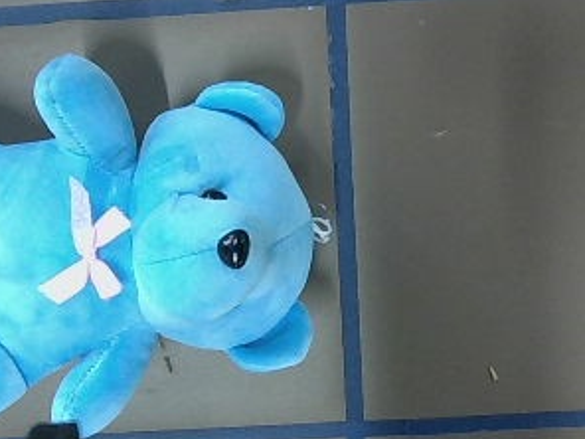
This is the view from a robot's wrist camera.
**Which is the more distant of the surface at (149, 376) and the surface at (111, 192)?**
the surface at (149, 376)

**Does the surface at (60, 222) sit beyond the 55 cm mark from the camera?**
nope

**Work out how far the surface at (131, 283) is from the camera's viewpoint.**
43 cm

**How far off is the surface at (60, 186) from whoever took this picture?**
43 cm

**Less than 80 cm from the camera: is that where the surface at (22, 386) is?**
yep

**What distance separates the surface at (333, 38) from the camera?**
46 cm

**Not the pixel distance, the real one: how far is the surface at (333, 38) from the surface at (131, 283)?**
16 cm

